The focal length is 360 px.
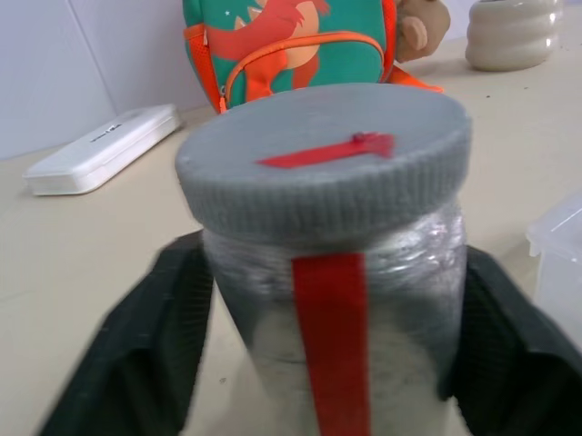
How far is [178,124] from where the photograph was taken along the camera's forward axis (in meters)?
0.46

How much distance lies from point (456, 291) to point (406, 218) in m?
0.02

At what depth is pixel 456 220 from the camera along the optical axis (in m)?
0.06

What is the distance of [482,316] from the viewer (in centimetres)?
6.4

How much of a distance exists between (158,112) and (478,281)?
1.530 ft

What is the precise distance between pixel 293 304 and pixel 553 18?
1.697 feet

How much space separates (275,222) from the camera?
5.5 centimetres

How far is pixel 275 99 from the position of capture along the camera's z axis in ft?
0.28

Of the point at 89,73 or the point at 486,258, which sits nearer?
the point at 486,258

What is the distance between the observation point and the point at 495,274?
0.224ft

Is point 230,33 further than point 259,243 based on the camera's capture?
Yes

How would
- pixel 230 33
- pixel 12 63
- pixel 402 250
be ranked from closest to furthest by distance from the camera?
1. pixel 402 250
2. pixel 230 33
3. pixel 12 63

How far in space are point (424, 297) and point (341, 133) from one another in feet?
0.10

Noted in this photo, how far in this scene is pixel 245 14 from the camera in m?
0.36

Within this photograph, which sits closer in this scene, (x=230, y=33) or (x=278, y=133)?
(x=278, y=133)

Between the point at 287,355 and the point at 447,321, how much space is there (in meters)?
0.03

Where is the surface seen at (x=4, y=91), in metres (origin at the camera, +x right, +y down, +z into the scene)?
(-0.446, -0.200, 0.548)

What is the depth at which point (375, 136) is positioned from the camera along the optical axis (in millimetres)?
60

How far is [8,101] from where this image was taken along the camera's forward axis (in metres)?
0.56

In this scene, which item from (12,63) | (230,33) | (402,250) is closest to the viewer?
(402,250)

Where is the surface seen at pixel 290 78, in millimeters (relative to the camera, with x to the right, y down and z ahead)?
(0, -152, 383)

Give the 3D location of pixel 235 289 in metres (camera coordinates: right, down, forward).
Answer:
(-0.010, 0.012, 0.064)

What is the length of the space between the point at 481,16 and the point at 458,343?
49.4 cm
